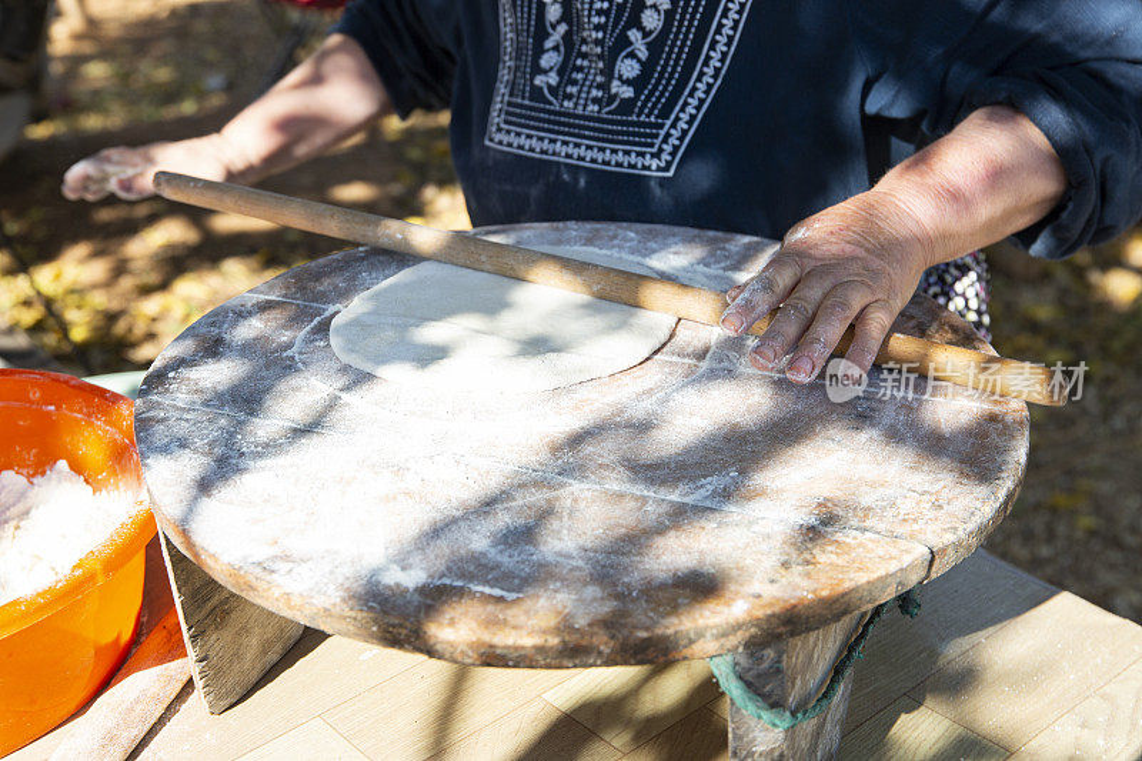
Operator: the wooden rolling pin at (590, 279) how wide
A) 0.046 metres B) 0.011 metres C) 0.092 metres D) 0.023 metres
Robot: D
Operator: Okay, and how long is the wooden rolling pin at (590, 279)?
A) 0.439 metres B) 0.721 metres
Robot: B
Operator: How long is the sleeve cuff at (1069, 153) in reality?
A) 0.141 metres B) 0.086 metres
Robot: A
